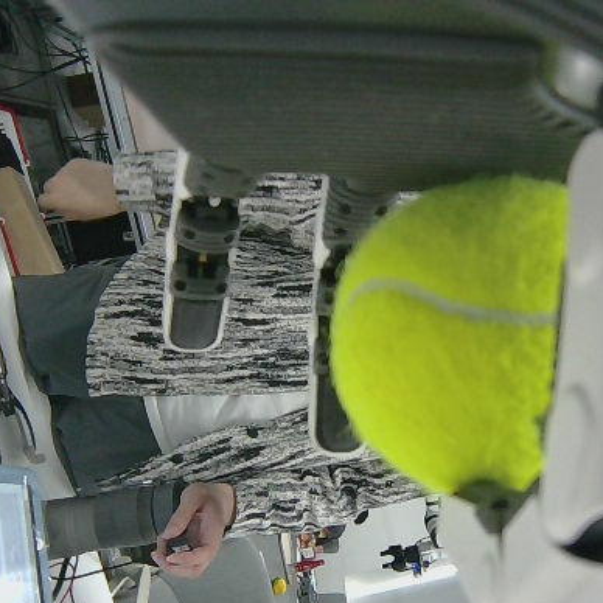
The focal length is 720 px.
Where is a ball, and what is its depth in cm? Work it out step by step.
Pixel: (451, 330)
Endpoints: (429, 491), (458, 183)
Apparent size = √((458 − 429)² + (491 − 183)²) = 309 px
Physical size ≈ 4.4 cm
Depth = focal length × physical size ÷ apparent size = 720 × 4.4 ÷ 309 = 10.3 cm
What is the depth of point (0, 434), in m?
1.035
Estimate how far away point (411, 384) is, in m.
0.100
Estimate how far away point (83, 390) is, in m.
1.206
